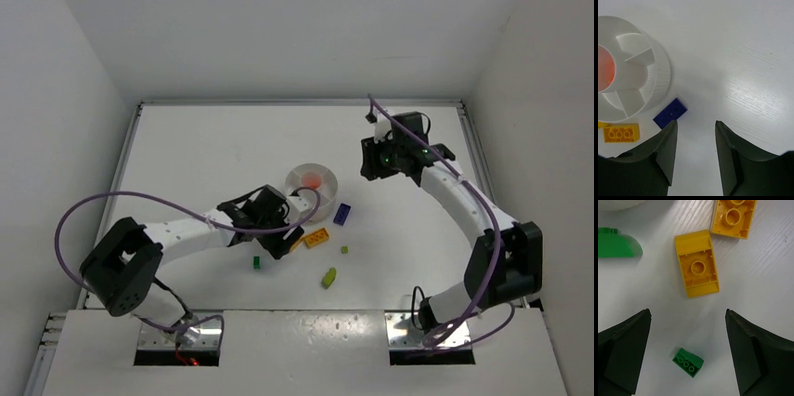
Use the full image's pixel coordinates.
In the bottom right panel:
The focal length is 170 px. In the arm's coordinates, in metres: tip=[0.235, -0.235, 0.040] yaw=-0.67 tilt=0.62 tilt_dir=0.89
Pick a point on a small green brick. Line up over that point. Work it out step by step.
Small green brick: pixel (687, 362)
Where the gripper would land: (688, 301)
Gap right in the picture ≈ -0.002 m
Gap up in the picture ≈ -0.070 m
Picture right, in the arm's axes = (cos(yaw), sin(yaw)) = (cos(-0.67), sin(-0.67)) = (0.784, -0.621)
Picture up, in the arm's axes = (-sin(yaw), cos(yaw)) = (0.621, 0.784)
Move = gap right * picture right + gap up * picture up = -0.002 * (0.784, -0.621) + (-0.070) * (0.621, 0.784) = (-0.045, -0.054) m
New position = tip + move = (0.235, -0.235) + (-0.045, -0.054) = (0.190, -0.289) m
Length of the move = sqrt((-0.045)^2 + (-0.054)^2) = 0.070 m
Already lined up (within 0.02 m)? 0.070 >= 0.02, so no
